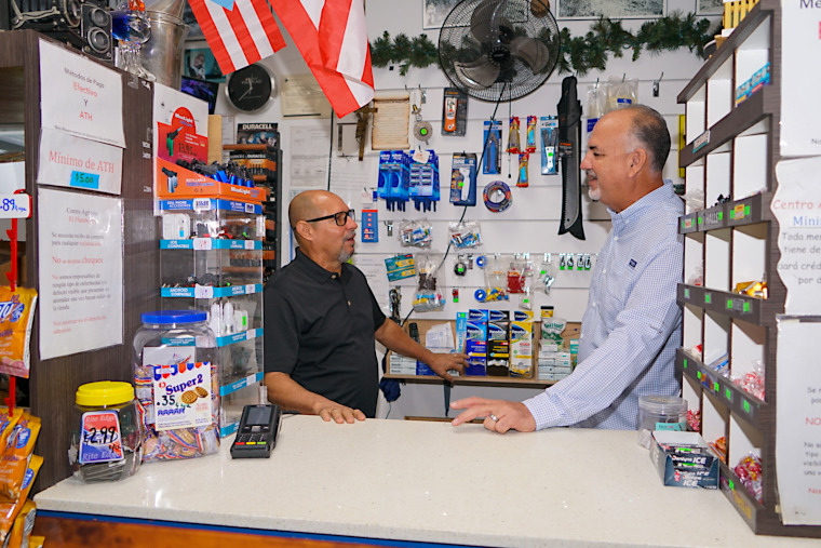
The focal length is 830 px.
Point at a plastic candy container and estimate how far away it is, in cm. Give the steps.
Position in the image: (177, 385)
Edges: (173, 310), (182, 457)
Span in the image = √((182 - 173)² + (457 - 310)²) = 147 px
Physical span ≈ 29.2 cm
Depth = focal length · physical span / span in the image = 830 · 29.2 / 147 = 164.9 cm
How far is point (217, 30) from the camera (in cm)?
248.2
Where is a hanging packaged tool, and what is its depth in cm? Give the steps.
Position in the image: (569, 158)
Edges: (569, 76), (574, 236)
Span in the image = √((574 - 569)² + (236 - 76)²) = 160 px
Physical span ≈ 57.5 cm
Depth = focal length · physical span / span in the image = 830 · 57.5 / 160 = 298.3 cm
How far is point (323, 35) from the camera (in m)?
2.326
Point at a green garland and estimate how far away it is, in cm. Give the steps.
Position in the image: (571, 48)
Edges: (371, 57), (717, 31)
Span in the image = √((717 - 371)² + (57 - 31)²) = 347 px
Physical span ≈ 125.3 cm
Depth = focal length · physical span / span in the image = 830 · 125.3 / 347 = 299.7 cm
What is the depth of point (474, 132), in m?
3.122
